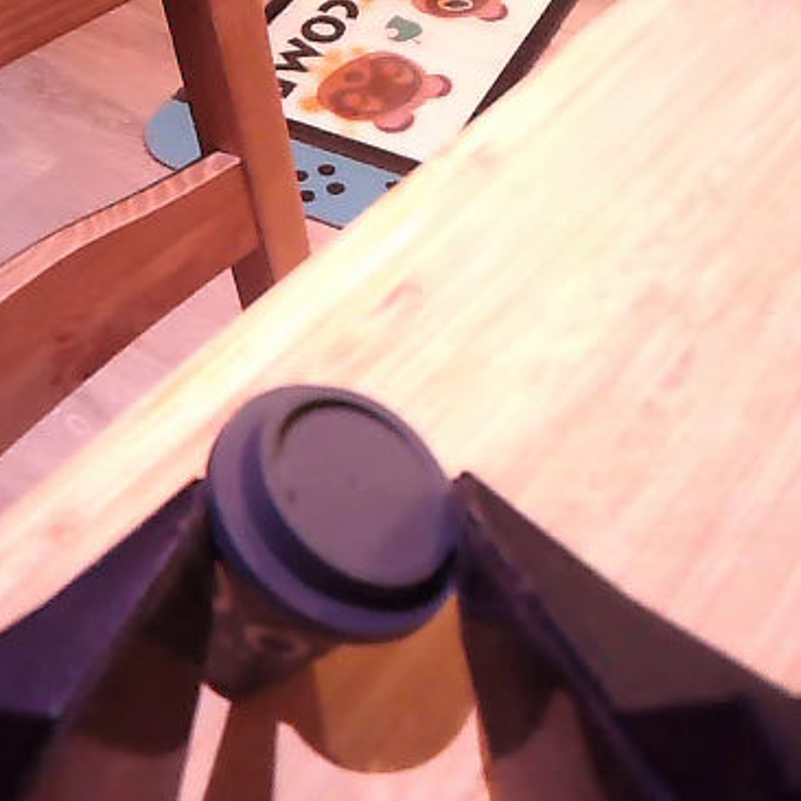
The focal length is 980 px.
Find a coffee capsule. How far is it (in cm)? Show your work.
Pixel: (333, 497)
Edge pixels: (331, 647), (333, 389)
Size in pixels = √((333 - 331)² + (647 - 389)²) = 258 px
True size ≈ 3.3 cm
Distance = focal length × true size / size in pixels = 980 × 3.3 / 258 = 12.5 cm
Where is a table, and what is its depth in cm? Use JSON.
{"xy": [721, 259], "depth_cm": 21.2}
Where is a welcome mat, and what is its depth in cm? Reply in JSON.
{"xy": [392, 38], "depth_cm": 152.8}
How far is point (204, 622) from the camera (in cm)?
11.4
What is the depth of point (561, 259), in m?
0.214
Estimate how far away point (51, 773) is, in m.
0.070
